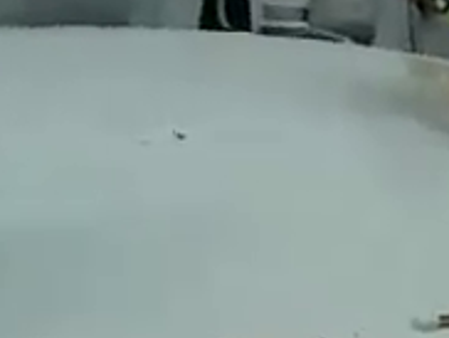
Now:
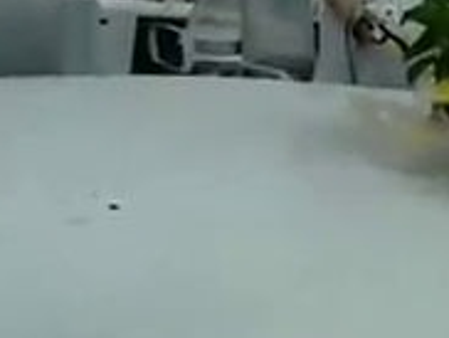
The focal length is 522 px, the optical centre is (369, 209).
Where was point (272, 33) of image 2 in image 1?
[340, 2]
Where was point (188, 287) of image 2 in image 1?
[242, 202]
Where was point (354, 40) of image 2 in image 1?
[417, 11]
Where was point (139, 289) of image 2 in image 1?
[198, 200]
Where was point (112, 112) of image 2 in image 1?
[177, 61]
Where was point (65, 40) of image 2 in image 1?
out of view
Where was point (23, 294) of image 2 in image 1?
[92, 197]
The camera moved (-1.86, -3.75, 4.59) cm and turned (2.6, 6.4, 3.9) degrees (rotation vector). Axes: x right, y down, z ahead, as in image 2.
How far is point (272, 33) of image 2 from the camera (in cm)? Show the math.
Same point in image 1: (340, 2)
Lens distortion: too large to triangulate
Depth: about 283.0 cm
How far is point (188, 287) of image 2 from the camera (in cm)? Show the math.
Same point in image 1: (242, 202)
Lens distortion: too large to triangulate
Depth: about 38.8 cm
